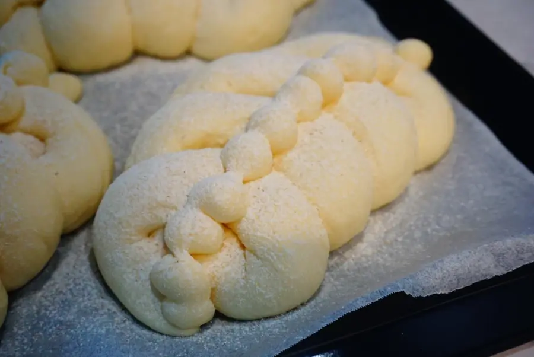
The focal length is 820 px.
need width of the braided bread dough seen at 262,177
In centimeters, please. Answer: 15.0 centimetres.
